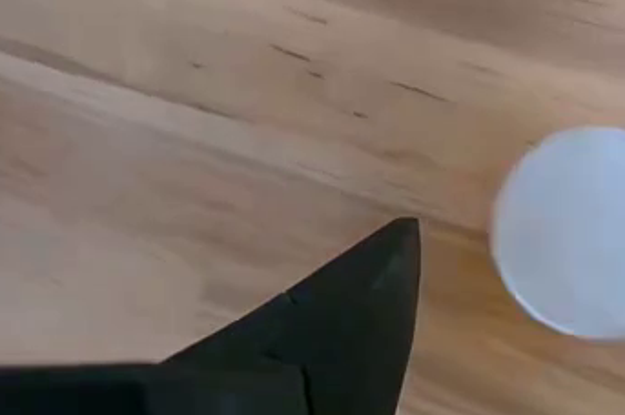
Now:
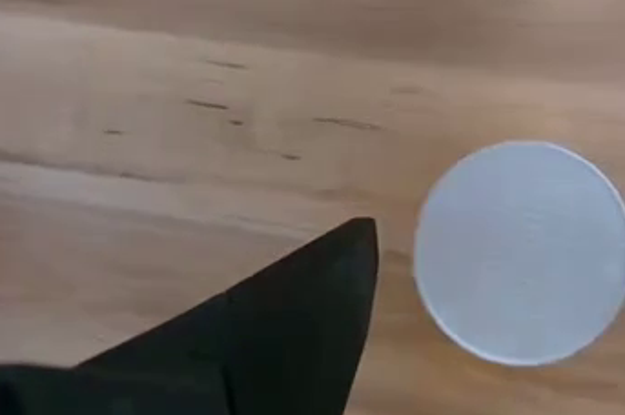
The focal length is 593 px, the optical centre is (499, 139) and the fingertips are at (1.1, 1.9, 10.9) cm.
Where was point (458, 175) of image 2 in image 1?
[541, 156]
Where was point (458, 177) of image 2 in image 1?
[540, 158]
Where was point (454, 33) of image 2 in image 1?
[533, 22]
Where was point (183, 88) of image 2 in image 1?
[269, 34]
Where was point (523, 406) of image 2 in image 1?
[550, 388]
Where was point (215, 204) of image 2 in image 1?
[283, 149]
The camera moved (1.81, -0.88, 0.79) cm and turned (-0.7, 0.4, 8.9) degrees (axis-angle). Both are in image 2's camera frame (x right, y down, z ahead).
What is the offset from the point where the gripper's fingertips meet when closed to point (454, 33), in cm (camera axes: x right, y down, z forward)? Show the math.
Match in image 1: (533, 22)
Lens distortion: small
With the camera's turn undone = (533, 22) rotated by (0.7, -0.4, -8.9) degrees = (510, 11)
Disparity in x = 510 - 454 = 56 px
Pixels from centre = 510 - 499 = 11 px
Depth = (focal length * move right - pixels from centre * move ahead) / disparity = (593 * 1.81 - 11 * 0.79) / 56 = (1073.33 - 8.69) / 56 = 1064.64 / 56 = 19.0 cm
Right of the camera = (x - centre x) * depth / focal length = (454 - 499) * 19.0 / 593 = -1.4 cm
Down from the camera = (y - centre y) * depth / focal length = (33 - 139) * 19.0 / 593 = -3.4 cm
From the fingertips = (right, down, depth) - fingertips = (-1.4, -3.4, 19.0) - (1.1, 1.9, 10.9) = (-2.5, -5.3, 8.1) cm
Would the fingertips close on that exact spot? no
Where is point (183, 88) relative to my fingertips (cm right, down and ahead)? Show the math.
Match in image 1: (269, 34)
Lens distortion: small
With the camera's turn undone = (269, 34) rotated by (0.7, -0.4, -8.9) degrees = (250, 64)
Disparity in x = 250 - 183 = 67 px
Pixels from centre = 250 - 499 = -249 px
Depth = (focal length * move right - pixels from centre * move ahead) / disparity = (593 * 1.81 - (-249) * 0.79) / 67 = (1073.33 - (-196.71)) / 67 = 1270.04 / 67 = 19.0 cm
Right of the camera = (x - centre x) * depth / focal length = (183 - 499) * 19.0 / 593 = -10.1 cm
Down from the camera = (y - centre y) * depth / focal length = (88 - 139) * 19.0 / 593 = -1.6 cm
From the fingertips = (right, down, depth) - fingertips = (-10.1, -1.6, 19.0) - (1.1, 1.9, 10.9) = (-11.2, -3.5, 8.1) cm
Would the fingertips close on that exact spot? no
